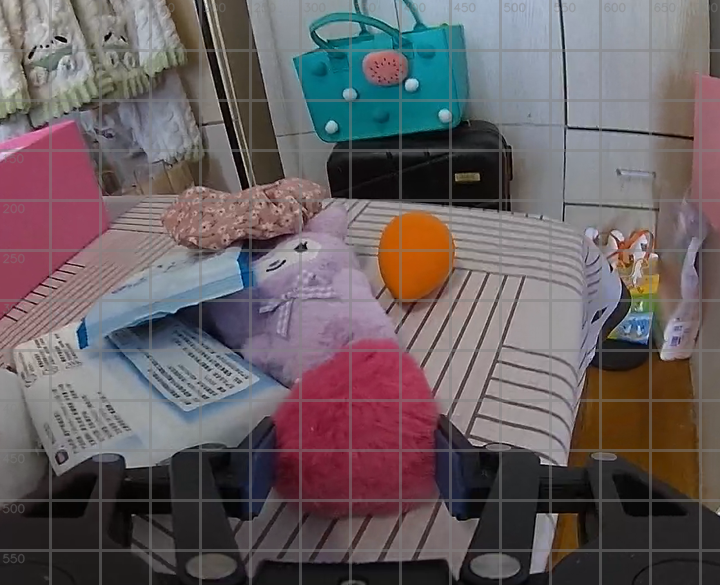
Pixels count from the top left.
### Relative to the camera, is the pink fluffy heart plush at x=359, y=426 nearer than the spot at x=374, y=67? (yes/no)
Yes.

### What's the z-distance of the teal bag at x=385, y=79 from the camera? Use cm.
Approximately 82.0 centimetres.

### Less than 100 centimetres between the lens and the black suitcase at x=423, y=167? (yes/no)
Yes.

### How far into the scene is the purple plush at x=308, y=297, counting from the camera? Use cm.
Approximately 19.9 centimetres.

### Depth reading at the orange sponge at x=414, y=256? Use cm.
Approximately 23.3 centimetres.

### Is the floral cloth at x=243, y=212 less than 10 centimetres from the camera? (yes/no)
No.

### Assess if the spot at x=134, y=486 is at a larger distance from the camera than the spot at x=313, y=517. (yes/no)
No.

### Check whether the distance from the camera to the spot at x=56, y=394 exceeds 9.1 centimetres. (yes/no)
Yes.

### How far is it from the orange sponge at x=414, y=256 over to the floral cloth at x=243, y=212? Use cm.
Approximately 8.9 centimetres.

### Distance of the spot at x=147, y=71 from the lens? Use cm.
Approximately 105.8 centimetres.

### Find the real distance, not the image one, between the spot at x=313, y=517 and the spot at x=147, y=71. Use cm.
Approximately 123.3 centimetres.

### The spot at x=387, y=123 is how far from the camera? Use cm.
Approximately 88.9 centimetres.

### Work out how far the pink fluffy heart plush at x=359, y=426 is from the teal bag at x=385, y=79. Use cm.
Approximately 81.2 centimetres.

